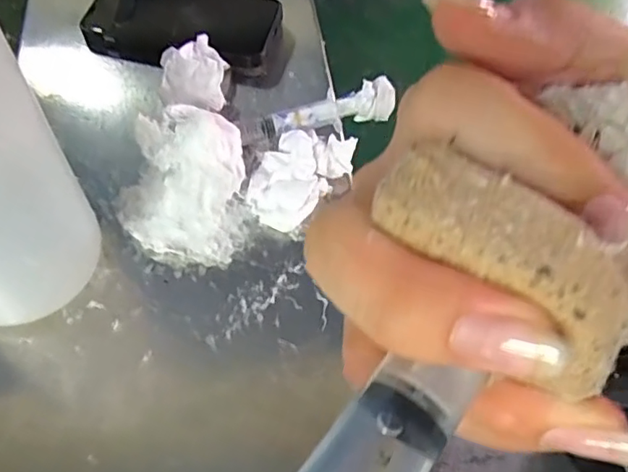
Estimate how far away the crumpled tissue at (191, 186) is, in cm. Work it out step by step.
Edges: (183, 104), (183, 265)
Real size ≈ 9.8 cm
Size in the image = 265 − 104 = 161 px
Focal length ≈ 570 px
Depth = focal length × real size ÷ size in the image = 570 × 9.8 ÷ 161 = 34.7 cm
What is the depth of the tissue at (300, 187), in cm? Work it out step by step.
Edges: (254, 214), (352, 137)
Real size ≈ 8.1 cm
Size in the image = √((352 − 254)² + (214 − 137)²) = 125 px
Depth = focal length × real size ÷ size in the image = 570 × 8.1 ÷ 125 = 36.9 cm
